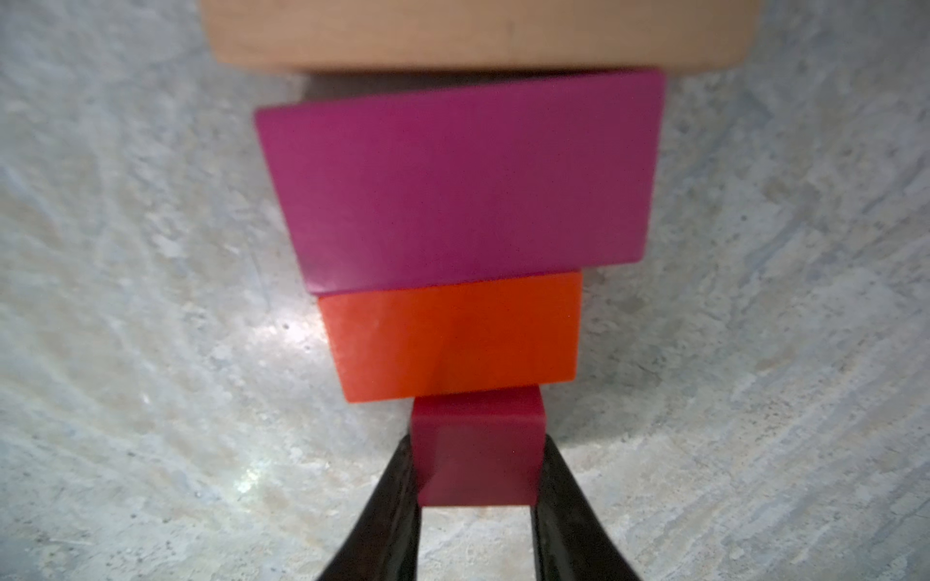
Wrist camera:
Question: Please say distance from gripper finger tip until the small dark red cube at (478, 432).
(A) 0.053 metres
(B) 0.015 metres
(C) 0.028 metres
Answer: (C)

